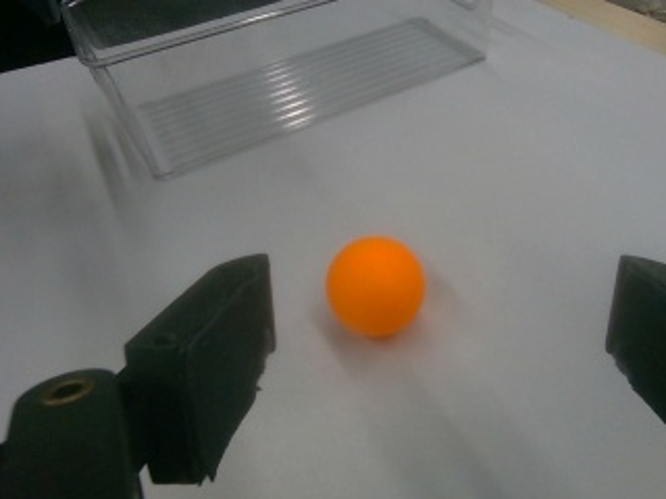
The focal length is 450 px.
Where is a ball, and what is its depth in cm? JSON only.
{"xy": [375, 285], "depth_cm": 17.0}
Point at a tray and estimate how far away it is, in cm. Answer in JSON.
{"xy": [273, 71], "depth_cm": 32.8}
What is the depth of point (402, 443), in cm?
16.6
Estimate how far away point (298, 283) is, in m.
0.216
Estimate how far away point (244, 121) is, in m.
0.300
